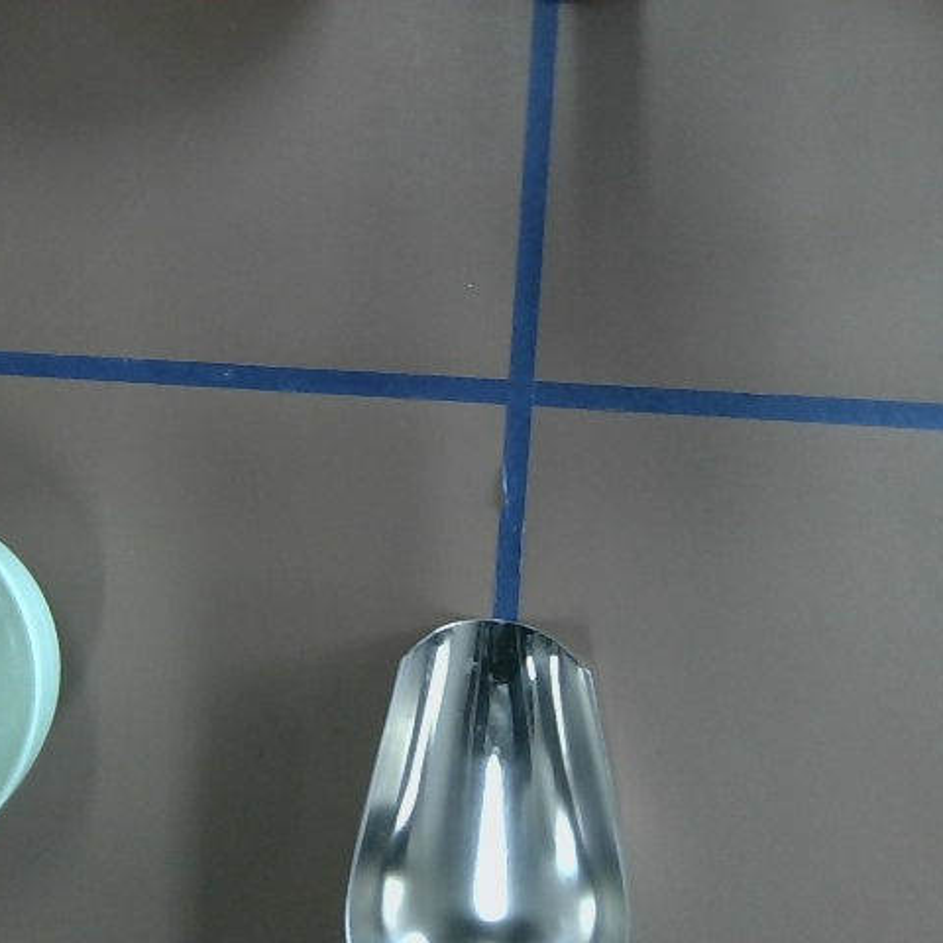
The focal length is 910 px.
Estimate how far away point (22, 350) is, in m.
0.377
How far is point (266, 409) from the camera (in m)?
0.366
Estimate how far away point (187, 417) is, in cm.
36.9
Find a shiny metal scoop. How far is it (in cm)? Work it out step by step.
Position in the image: (484, 804)
Edge pixels: (372, 780), (611, 780)
Apparent size = 611 − 372 = 239 px
Physical size ≈ 8.9 cm
Distance from the camera = focal length × physical size / apparent size = 910 × 8.9 / 239 = 33.9 cm
